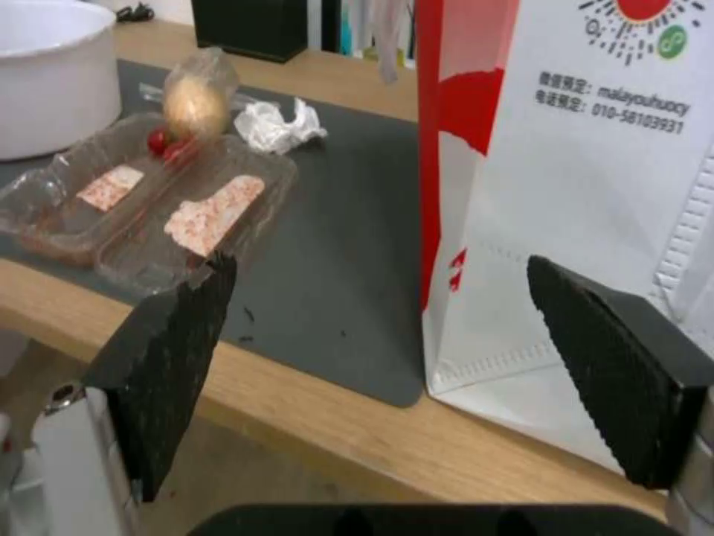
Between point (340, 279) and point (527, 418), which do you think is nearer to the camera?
point (527, 418)

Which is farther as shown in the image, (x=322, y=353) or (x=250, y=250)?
(x=250, y=250)

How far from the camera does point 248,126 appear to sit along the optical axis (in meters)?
0.440

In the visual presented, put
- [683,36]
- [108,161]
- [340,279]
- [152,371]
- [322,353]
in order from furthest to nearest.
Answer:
[108,161], [340,279], [322,353], [683,36], [152,371]

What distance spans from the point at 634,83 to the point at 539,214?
5.4cm

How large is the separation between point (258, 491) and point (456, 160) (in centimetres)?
96.6

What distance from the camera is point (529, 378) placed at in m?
0.210

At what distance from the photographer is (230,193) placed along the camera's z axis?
1.226ft

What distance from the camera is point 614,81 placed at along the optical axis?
14.8cm

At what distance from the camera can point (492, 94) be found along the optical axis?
171 millimetres

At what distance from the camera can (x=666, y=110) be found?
14.5cm

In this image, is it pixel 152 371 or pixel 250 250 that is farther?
pixel 250 250

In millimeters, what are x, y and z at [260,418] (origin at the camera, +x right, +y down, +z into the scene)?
(-65, 76, 239)

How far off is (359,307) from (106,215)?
0.800 feet

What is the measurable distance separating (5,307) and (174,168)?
166 mm

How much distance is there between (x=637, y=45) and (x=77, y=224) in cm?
42.2

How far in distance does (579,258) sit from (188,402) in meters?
0.177

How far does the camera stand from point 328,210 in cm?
39.1

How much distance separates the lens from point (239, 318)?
0.291m

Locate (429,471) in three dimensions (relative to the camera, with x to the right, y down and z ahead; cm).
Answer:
(4.3, 9.4, 21.9)

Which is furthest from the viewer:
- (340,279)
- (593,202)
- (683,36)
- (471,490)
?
(340,279)

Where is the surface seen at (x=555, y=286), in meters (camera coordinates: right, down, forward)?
(0.061, 0.005, 0.111)

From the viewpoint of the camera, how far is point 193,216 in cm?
33.9
